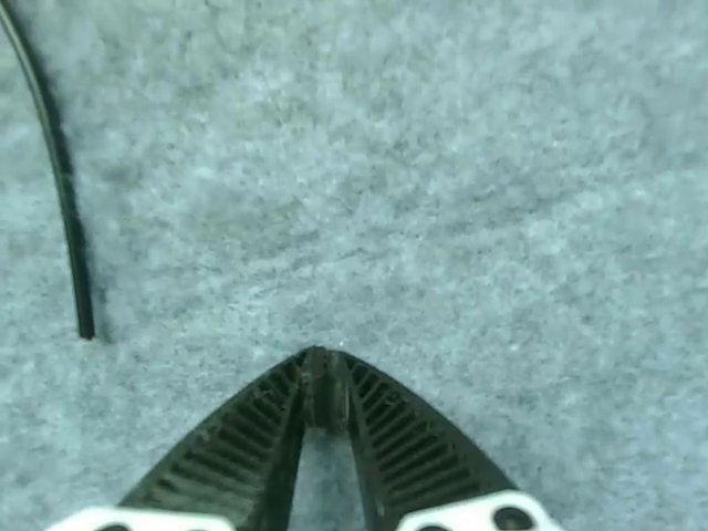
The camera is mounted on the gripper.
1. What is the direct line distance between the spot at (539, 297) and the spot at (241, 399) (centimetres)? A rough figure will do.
I'd say 8cm.
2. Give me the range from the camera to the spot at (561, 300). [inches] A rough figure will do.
Around 5in.
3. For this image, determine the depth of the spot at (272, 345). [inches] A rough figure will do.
Approximately 5in.
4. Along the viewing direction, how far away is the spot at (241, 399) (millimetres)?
Roughly 117mm.
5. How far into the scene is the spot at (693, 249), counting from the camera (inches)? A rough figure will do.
5in or so.
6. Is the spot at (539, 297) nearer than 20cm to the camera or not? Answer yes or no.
yes
